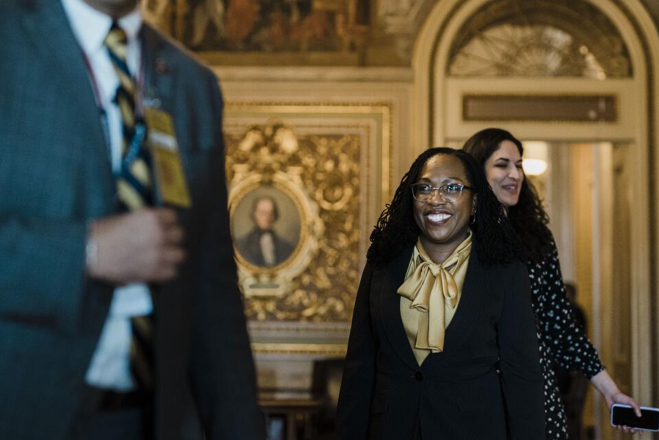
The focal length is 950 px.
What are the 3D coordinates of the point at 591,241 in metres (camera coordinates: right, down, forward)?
(3.63, 0.30, 13.04)

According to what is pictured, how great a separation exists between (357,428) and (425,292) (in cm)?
58

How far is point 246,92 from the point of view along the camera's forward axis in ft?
29.4

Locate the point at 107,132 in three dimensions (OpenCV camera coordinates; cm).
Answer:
(-32, -13, 138)

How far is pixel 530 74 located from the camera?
9.11m

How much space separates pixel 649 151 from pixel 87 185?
8.05 m

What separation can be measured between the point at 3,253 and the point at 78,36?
37cm

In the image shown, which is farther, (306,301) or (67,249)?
(306,301)

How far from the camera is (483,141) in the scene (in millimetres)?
4414

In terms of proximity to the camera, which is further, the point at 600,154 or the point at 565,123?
the point at 600,154

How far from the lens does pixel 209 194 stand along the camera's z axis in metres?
1.55

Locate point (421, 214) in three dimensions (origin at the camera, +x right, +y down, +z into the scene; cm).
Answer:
(35, -2, 363)

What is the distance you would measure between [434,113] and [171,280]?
25.1 ft

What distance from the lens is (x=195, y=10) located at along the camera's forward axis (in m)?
9.27

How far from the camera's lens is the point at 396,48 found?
8934mm

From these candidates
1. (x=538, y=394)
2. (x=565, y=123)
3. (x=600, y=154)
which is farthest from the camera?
(x=600, y=154)

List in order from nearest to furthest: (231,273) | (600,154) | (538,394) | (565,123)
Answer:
(231,273)
(538,394)
(565,123)
(600,154)

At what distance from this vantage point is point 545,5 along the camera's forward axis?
9.17m

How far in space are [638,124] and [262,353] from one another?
408cm

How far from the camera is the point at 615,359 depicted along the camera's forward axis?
32.3ft

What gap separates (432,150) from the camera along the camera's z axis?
3.83 meters

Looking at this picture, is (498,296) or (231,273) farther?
(498,296)

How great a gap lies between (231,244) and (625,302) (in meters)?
8.01
